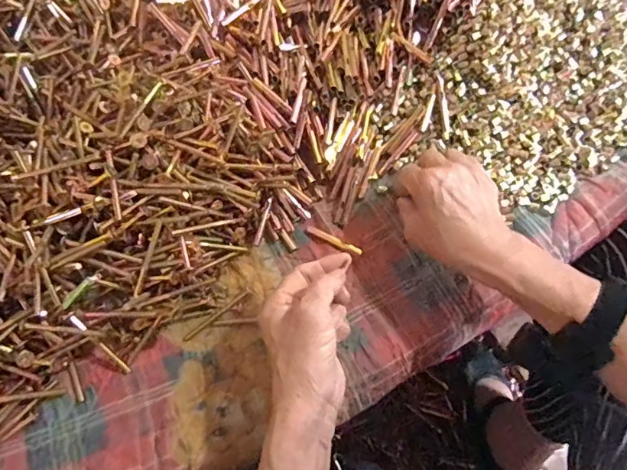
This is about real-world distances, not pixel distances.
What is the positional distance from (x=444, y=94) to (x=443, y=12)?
0.090 m

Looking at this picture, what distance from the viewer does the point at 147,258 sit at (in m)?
0.409

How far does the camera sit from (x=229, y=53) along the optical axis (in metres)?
0.502

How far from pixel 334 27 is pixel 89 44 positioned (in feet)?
0.886

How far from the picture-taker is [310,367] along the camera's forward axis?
12.66 inches

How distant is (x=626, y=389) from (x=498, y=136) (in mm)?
256

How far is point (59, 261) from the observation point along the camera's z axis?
41.0 centimetres

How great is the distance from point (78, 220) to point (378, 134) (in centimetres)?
29.7

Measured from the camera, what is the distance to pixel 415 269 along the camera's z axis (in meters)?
0.439

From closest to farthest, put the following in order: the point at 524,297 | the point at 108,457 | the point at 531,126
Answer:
the point at 524,297, the point at 108,457, the point at 531,126

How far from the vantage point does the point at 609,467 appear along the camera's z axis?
0.421 m

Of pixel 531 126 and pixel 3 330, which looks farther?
pixel 531 126

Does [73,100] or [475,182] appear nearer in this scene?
[475,182]

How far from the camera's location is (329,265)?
383mm

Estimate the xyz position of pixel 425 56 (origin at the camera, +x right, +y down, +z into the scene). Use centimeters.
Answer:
(11.8, -18.7, 49.1)

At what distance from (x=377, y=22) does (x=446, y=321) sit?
1.071 ft

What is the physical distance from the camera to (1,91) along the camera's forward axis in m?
0.518

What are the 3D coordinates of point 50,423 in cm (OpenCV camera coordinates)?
(-21.8, 15.6, 40.0)

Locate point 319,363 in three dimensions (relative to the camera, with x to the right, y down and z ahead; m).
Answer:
(0.005, 0.089, 0.326)

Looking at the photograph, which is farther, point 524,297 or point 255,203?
point 255,203

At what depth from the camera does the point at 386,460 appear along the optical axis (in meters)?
0.714

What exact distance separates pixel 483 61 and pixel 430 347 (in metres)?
0.291

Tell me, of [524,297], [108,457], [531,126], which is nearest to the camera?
[524,297]
